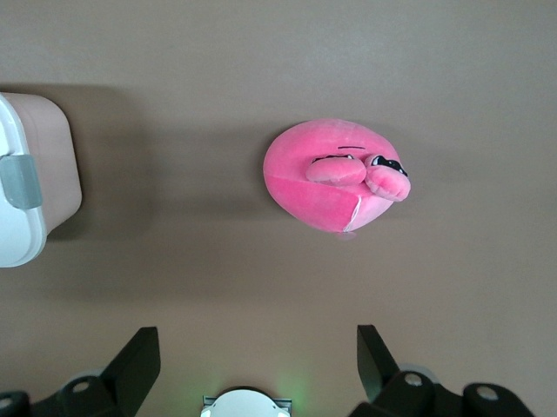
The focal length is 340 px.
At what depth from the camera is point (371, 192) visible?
14.69 inches

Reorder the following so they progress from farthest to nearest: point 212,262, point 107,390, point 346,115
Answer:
point 212,262 > point 346,115 > point 107,390

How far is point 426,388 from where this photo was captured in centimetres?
10.0

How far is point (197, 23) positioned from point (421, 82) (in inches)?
12.88

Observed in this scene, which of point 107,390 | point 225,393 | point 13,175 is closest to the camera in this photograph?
point 107,390

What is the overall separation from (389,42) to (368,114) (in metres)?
0.100

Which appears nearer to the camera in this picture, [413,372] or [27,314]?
[413,372]

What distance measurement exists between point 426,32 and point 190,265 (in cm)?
51.3

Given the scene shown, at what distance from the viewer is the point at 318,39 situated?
0.467m

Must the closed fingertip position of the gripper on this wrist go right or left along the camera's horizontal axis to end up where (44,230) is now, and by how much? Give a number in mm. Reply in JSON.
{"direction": "left", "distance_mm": 292}

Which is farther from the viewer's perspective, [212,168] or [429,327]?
[429,327]

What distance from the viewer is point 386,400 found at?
0.095 m

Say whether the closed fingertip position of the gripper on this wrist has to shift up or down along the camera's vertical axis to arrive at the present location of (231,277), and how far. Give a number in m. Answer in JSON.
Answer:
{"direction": "down", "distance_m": 0.060}

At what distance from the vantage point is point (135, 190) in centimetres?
54.8

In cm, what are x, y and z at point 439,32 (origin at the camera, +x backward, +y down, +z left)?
(-45.8, -24.4, -21.8)

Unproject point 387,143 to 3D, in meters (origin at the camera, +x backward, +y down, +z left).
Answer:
(-0.433, -0.085, -0.138)

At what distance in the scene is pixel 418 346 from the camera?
0.630m

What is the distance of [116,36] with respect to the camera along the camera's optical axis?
0.473m

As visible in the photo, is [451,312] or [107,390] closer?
[107,390]

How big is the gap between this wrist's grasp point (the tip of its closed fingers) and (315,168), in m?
0.212

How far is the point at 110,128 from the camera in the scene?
0.516 m

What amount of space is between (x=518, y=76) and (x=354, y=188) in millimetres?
319

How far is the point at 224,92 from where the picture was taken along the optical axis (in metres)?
0.494

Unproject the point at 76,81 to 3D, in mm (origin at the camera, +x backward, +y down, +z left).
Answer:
(-495, -191, 303)

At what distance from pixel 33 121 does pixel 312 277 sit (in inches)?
18.26

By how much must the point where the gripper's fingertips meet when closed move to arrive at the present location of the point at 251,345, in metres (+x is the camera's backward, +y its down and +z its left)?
(-0.478, 0.200, 0.046)

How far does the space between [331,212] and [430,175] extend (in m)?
0.215
